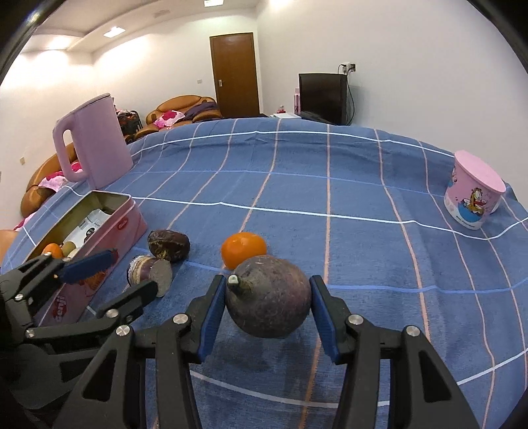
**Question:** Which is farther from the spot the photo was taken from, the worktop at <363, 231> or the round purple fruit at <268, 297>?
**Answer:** the worktop

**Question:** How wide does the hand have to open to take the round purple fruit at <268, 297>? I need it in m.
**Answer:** 0.045 meters

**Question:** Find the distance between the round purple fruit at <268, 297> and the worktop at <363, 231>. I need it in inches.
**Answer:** 5.8 inches

